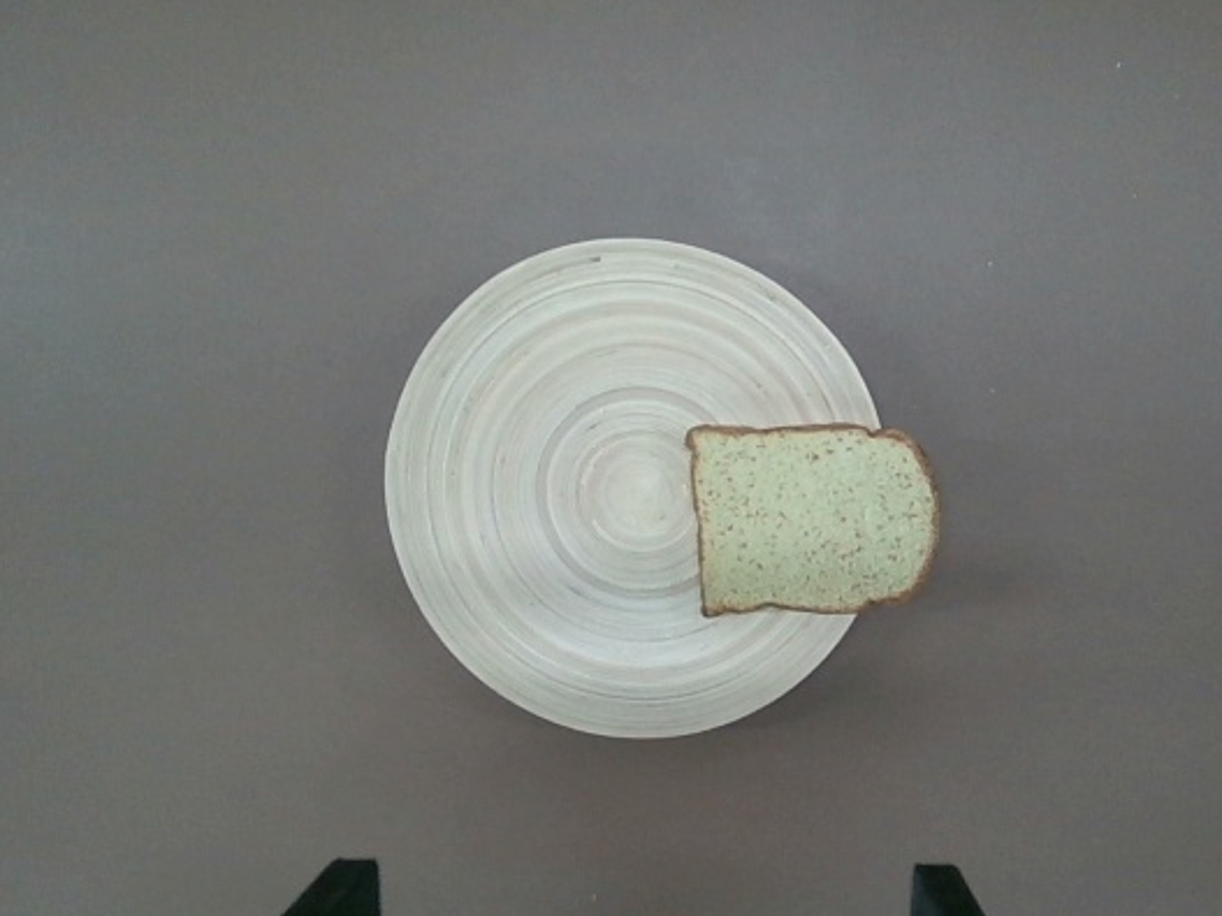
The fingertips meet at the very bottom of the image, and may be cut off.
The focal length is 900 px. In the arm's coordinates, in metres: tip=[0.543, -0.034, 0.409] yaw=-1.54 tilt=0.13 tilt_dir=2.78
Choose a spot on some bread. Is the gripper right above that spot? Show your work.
Bread: at (817, 518)
Spot straight below the gripper: (722, 511)
Gap right in the picture ≈ 0.056 m
Gap up in the picture ≈ -0.002 m
Picture right, in the arm's axes = (cos(yaw), sin(yaw)) = (cos(-1.54), sin(-1.54)) = (0.031, -1.000)
Picture up, in the arm's axes = (-sin(yaw), cos(yaw)) = (1.000, 0.031)
Move = gap right · picture right + gap up · picture up = 0.056 · (0.031, -1.000) + (-0.002) · (1.000, 0.031) = (0.000, -0.056) m
Target = tip + move = (0.543, -0.034) + (0.000, -0.056) = (0.543, -0.090) m
Length of the move = √(0.000² + (-0.056)²) = 0.056 m
Lined up (within 0.02 m)? 0.056 ≥ 0.02, so no
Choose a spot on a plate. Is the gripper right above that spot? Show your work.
Plate: at (539, 460)
Spot straight below the gripper: (722, 511)
Gap right in the picture ≈ -0.112 m
Gap up in the picture ≈ 0.030 m
Picture right, in the arm's axes = (cos(yaw), sin(yaw)) = (cos(-1.54), sin(-1.54)) = (0.031, -1.000)
Picture up, in the arm's axes = (-sin(yaw), cos(yaw)) = (1.000, 0.031)
Move = gap right · picture right + gap up · picture up = -0.112 · (0.031, -1.000) + 0.030 · (1.000, 0.031) = (0.027, 0.113) m
Target = tip + move = (0.543, -0.034) + (0.027, 0.113) = (0.570, 0.079) m
Length of the move = √(0.027² + 0.113²) = 0.116 m
Lined up (within 0.02 m)? 0.116 ≥ 0.02, so no
